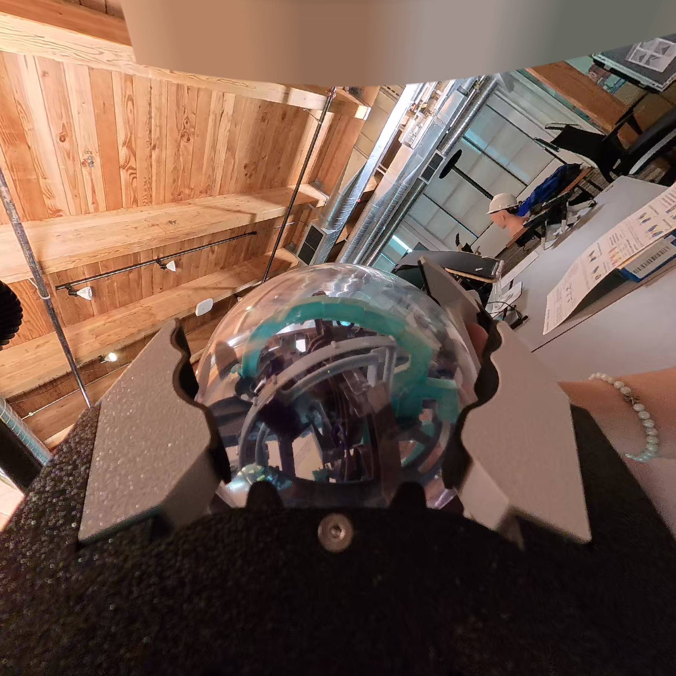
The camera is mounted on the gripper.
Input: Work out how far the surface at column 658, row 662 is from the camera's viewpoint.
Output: 4.0cm.
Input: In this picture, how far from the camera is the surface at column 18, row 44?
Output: 123.9cm.
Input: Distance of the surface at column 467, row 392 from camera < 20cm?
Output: Yes.
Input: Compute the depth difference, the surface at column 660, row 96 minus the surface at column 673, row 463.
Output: 235.2cm.
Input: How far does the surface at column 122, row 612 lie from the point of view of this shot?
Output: 4.1cm.
